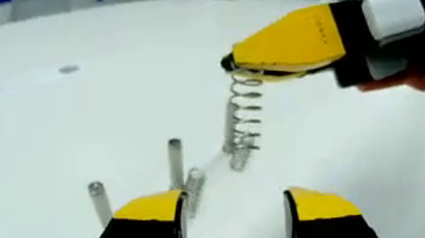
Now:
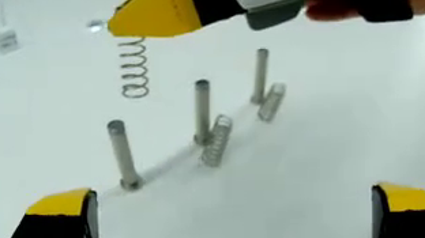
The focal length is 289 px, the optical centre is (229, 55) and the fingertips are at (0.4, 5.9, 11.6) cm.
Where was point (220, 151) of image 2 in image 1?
[195, 202]
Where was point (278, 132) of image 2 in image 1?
[251, 178]
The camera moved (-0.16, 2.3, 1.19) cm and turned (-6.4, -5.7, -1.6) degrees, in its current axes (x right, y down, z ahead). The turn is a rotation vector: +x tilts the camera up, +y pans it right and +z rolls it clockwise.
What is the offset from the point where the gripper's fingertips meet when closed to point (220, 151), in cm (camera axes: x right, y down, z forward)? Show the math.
In image 1: (195, 202)
Lens distortion: too large to triangulate
Depth: about 22.6 cm
Right of the camera: about -0.7 cm
Down from the camera: about 7.8 cm
From the fingertips = (right, down, depth) - fingertips = (-0.7, 7.8, 22.6) - (0.4, 5.9, 11.6) = (-1.1, 1.9, 11.0) cm
Between the fingers? no
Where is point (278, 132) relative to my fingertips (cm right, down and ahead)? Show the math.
In image 1: (251, 178)
Lens distortion: too large to triangulate
Depth: about 25.7 cm
Right of the camera: about 4.5 cm
Down from the camera: about 7.1 cm
From the fingertips = (right, down, depth) - fingertips = (4.5, 7.1, 25.7) - (0.4, 5.9, 11.6) = (4.1, 1.2, 14.1) cm
Between the fingers? no
